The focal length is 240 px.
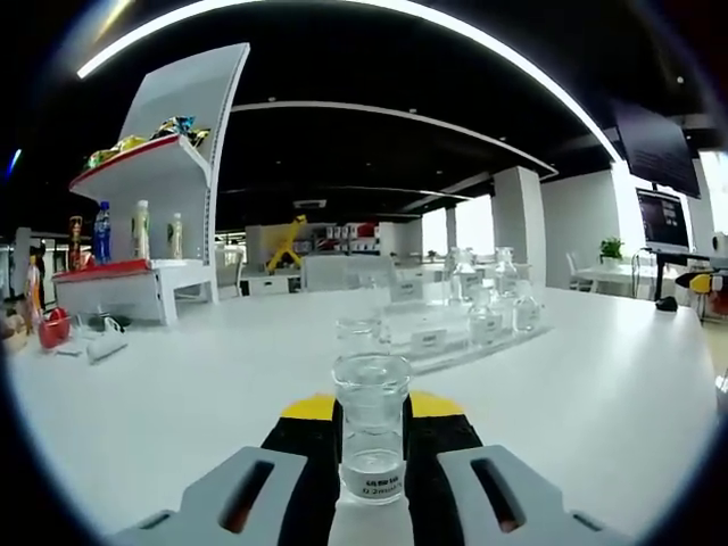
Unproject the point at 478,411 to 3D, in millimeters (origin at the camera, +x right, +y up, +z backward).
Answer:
(101, -127, -186)

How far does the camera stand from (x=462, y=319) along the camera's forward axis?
32.1 cm

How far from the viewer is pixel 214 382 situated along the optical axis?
234 millimetres

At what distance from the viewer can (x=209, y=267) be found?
75.6cm

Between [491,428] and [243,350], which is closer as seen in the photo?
[491,428]

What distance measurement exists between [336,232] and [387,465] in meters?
5.265

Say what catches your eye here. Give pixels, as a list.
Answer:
- transparent reagent rack [449, 330]

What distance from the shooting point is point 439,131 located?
3004 mm

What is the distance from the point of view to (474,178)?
459.0cm

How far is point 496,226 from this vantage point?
4373 mm

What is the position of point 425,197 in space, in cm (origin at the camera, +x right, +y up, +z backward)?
(127.6, 186.9, -530.5)

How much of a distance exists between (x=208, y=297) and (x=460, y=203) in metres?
5.680

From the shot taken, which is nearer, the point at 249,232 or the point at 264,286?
the point at 264,286

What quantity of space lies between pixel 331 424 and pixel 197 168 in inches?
36.50

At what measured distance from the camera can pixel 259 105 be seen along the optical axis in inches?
79.67

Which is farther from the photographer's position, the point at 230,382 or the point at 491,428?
the point at 230,382

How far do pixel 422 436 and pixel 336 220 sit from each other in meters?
5.654

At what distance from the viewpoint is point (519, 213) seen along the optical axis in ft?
12.298
